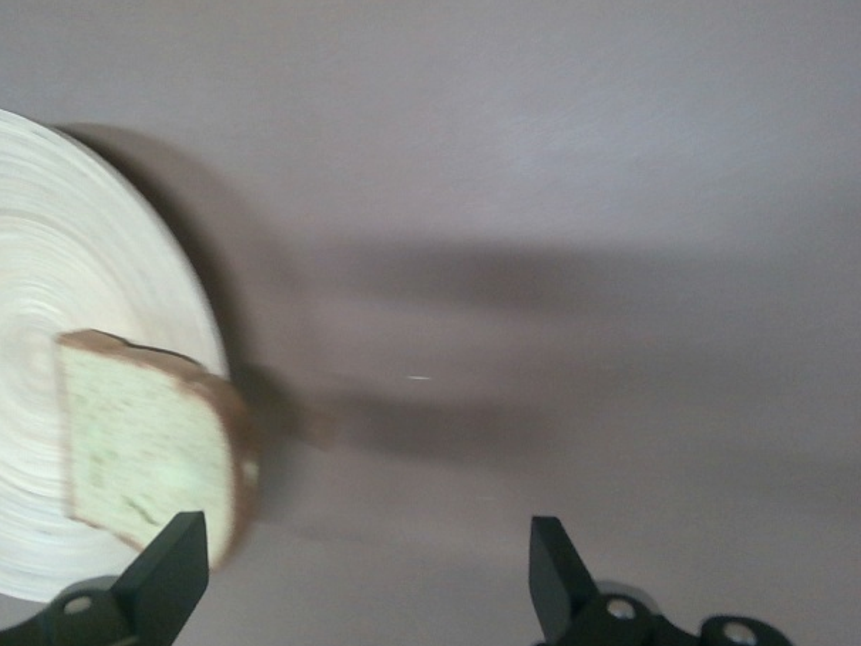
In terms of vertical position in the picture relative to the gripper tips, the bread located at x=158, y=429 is further up.
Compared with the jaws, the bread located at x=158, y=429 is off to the left.
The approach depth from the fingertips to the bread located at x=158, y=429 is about 12 cm.
